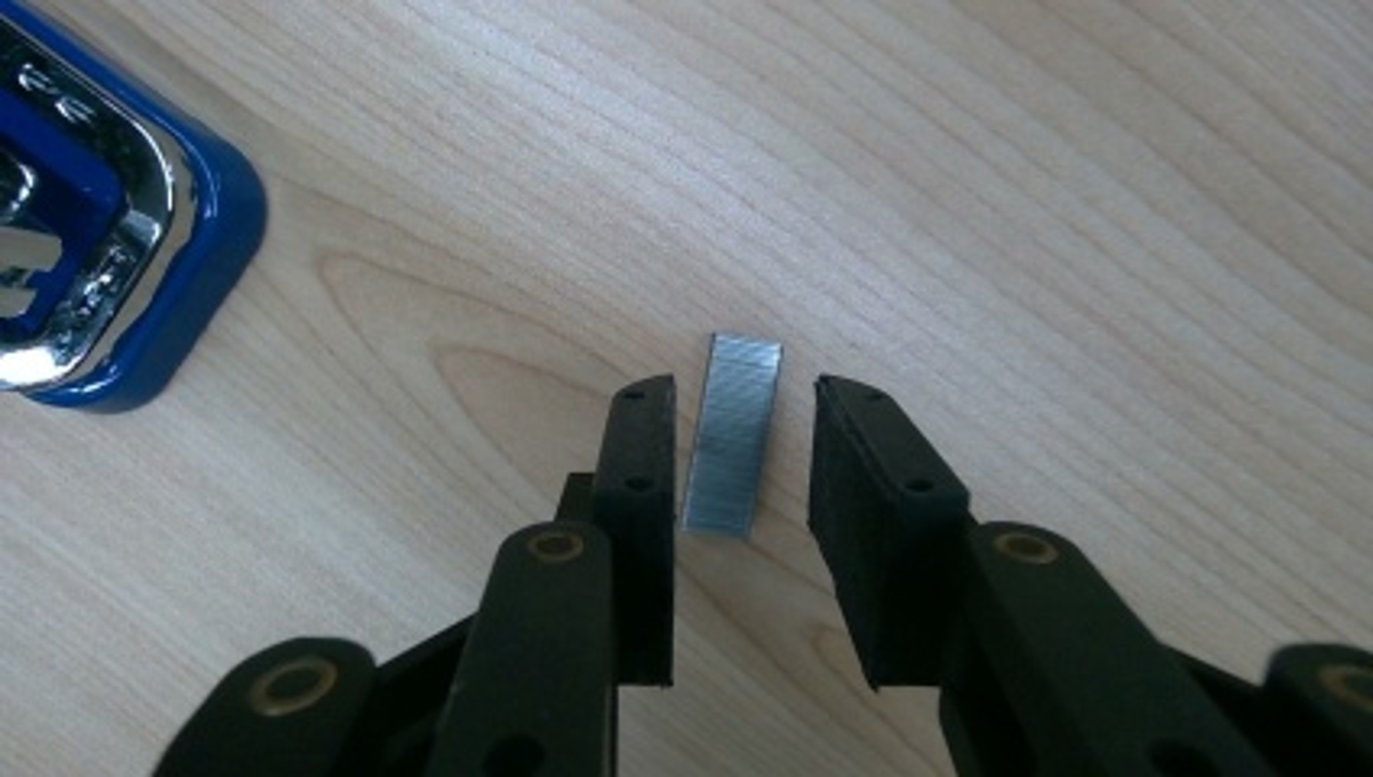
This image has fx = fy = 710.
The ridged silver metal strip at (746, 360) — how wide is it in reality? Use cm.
roughly 1.2cm
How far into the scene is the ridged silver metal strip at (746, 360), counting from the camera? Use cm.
roughly 12.3cm
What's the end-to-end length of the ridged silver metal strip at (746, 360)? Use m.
roughly 0.035m
